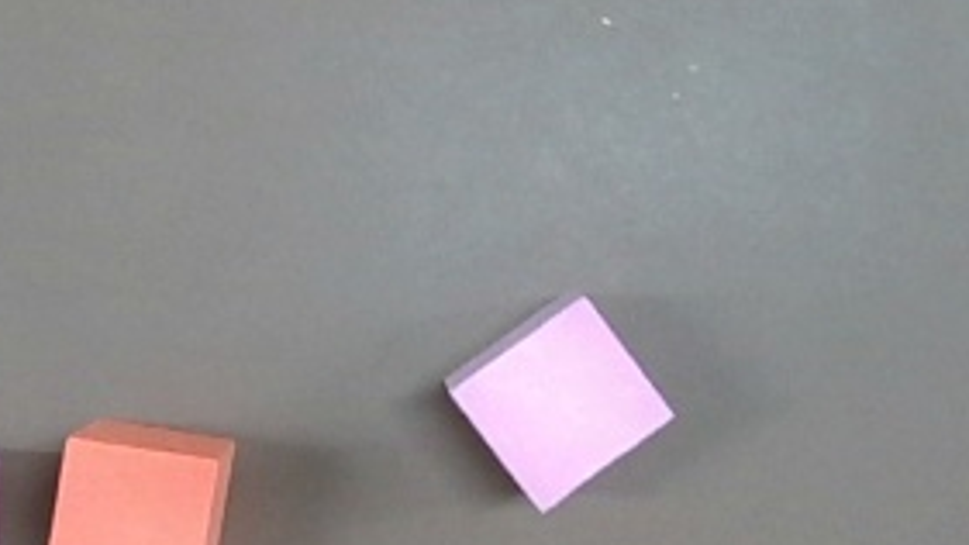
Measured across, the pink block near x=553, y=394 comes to 6.3 centimetres.
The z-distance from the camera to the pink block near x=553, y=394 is 50.7 centimetres.
